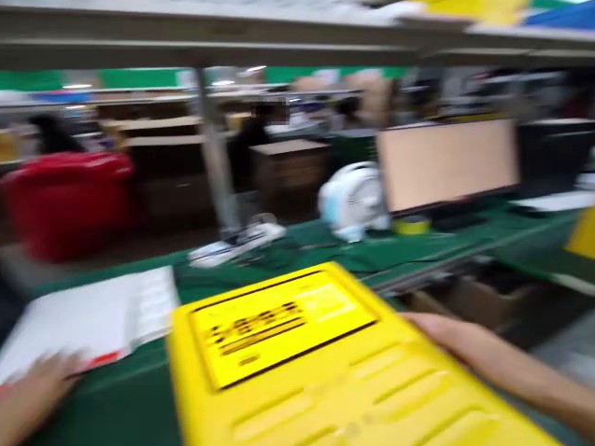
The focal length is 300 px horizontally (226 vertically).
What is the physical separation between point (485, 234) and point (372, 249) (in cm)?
34.4

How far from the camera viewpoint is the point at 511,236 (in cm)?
84.7

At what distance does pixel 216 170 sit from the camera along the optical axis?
2.617 ft

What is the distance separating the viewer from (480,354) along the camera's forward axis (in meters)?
0.270

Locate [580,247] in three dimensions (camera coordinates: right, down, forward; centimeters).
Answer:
(65.6, 7.4, 70.1)

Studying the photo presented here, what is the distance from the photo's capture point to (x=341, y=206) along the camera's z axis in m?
0.821

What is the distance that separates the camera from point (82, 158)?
1959mm

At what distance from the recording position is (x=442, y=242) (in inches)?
33.81

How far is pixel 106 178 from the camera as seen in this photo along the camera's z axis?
2.014 meters

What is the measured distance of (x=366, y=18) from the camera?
48.8 centimetres

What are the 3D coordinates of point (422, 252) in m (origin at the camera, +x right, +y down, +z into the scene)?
(0.338, 0.105, 0.817)

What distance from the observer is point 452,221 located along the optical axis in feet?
3.243

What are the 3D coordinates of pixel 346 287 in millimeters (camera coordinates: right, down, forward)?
(62, 108, 388)

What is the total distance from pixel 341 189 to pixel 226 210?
34.8 centimetres
